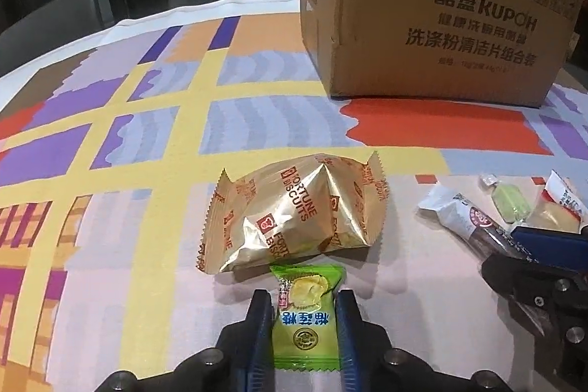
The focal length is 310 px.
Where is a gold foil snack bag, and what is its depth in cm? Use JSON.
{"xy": [318, 203], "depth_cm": 11.7}
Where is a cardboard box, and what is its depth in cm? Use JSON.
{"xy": [418, 3], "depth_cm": 15.3}
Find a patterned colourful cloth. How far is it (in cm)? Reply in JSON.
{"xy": [55, 273], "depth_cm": 13.3}
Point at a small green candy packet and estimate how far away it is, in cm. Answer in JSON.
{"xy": [304, 327], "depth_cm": 11.7}
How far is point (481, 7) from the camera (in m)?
0.152
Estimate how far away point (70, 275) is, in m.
0.133
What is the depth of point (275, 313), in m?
0.125
